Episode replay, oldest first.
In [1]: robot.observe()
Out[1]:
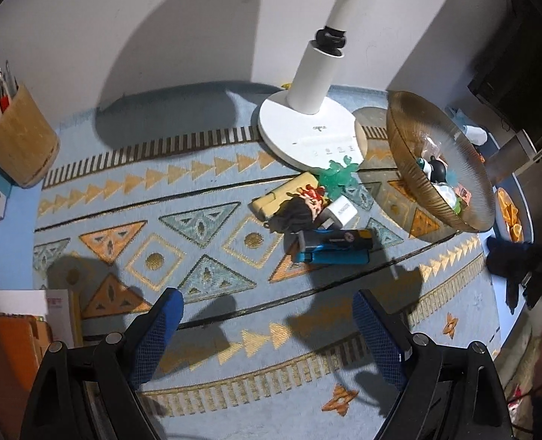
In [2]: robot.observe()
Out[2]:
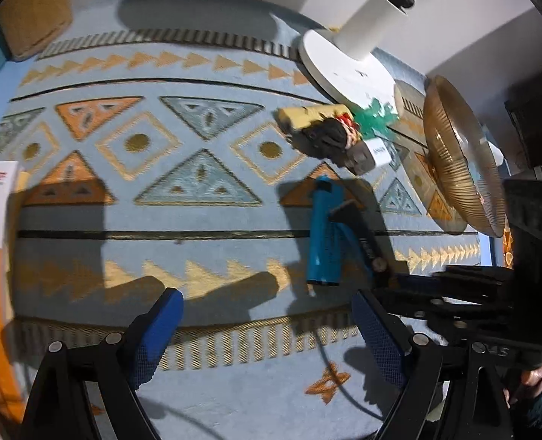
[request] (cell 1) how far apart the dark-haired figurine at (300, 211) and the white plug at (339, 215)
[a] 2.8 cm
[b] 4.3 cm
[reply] b
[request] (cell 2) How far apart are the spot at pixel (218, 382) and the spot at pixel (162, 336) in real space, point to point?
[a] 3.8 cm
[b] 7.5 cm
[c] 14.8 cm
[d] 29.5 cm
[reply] b
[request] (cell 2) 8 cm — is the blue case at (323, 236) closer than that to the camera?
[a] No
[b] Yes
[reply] a
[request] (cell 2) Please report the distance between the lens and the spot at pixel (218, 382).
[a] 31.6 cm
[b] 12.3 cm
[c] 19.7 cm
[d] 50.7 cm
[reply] b
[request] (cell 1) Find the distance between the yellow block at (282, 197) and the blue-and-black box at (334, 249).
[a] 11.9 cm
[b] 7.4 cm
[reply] b
